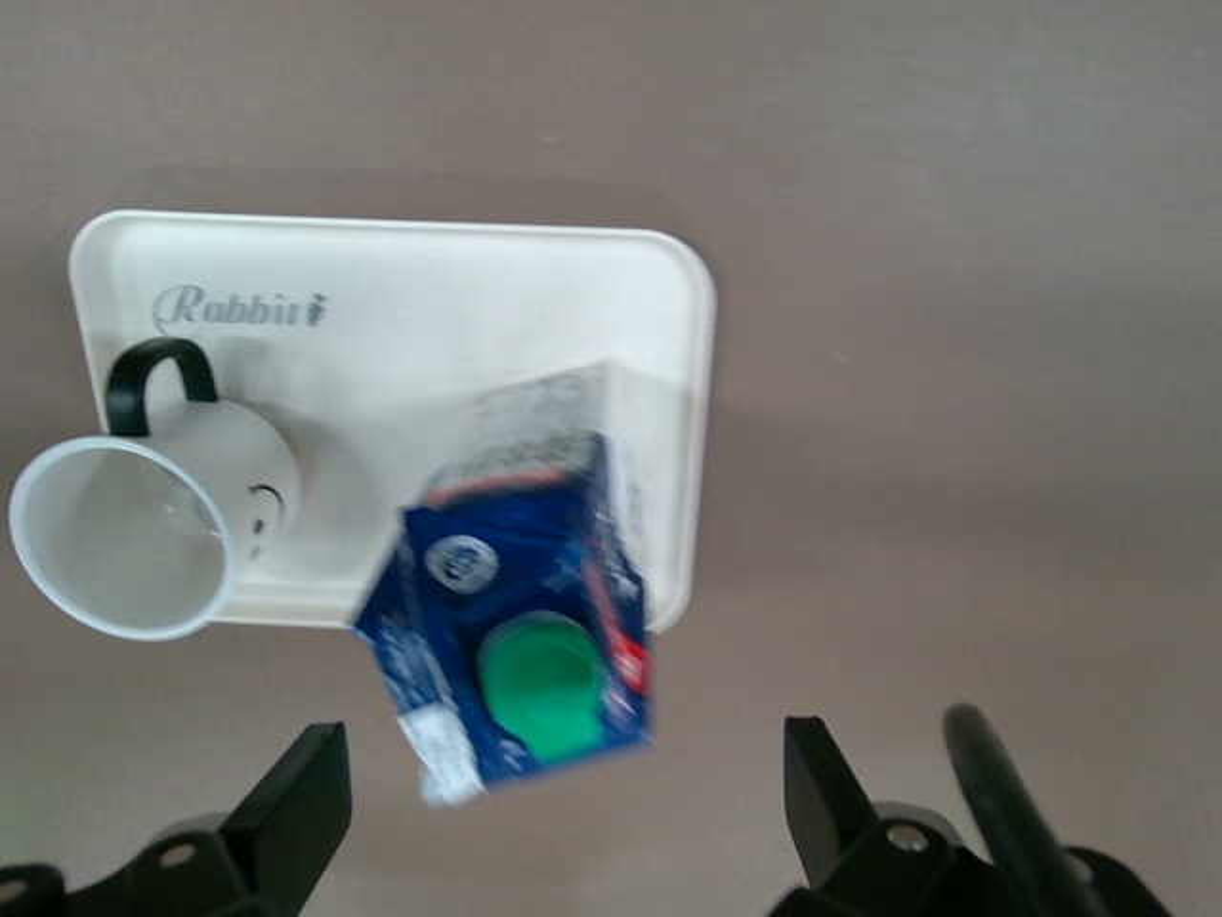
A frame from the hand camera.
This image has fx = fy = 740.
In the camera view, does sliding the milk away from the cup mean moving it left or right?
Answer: Right.
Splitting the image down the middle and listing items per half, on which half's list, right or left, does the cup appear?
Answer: Left.
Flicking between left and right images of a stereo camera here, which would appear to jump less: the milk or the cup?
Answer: The cup.
